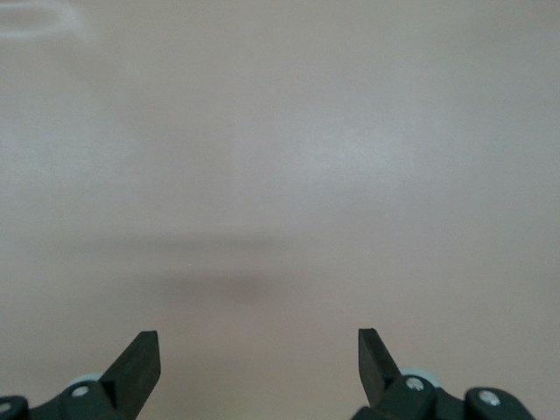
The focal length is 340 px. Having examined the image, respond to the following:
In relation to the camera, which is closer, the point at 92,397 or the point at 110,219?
the point at 92,397

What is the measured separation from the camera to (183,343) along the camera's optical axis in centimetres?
67.2

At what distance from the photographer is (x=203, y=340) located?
26.38 inches

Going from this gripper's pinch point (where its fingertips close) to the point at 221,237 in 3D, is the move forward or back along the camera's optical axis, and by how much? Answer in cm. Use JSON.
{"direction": "forward", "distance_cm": 49.0}

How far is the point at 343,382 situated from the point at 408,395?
630 mm

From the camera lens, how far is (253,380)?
2.195 ft

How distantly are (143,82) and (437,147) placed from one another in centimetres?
56.1

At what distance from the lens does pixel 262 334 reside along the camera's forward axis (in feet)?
2.177

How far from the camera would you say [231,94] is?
2.069ft

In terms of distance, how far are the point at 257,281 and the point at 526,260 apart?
0.506 meters

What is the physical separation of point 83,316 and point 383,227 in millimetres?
620

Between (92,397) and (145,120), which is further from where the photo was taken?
(145,120)

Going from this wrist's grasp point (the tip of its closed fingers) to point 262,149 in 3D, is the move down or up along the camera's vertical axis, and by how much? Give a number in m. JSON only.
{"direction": "up", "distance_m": 0.176}

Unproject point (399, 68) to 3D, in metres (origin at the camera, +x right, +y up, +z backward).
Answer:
(0.212, 0.259, -0.610)

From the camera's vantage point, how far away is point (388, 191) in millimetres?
630

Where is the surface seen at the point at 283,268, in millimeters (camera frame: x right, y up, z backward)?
(2, -109, -651)

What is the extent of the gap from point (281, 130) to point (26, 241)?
55.6 cm

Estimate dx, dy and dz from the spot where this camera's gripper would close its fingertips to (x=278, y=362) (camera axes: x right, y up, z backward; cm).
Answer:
(0.4, -23.8, -50.1)

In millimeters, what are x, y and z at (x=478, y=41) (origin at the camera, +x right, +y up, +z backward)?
(350, 304, -599)

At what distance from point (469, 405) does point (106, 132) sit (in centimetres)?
71.0

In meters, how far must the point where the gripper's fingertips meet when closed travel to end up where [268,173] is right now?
0.493

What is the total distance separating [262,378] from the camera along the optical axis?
2.192 ft

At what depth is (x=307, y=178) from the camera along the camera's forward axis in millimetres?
636

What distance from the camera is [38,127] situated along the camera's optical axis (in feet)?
2.154
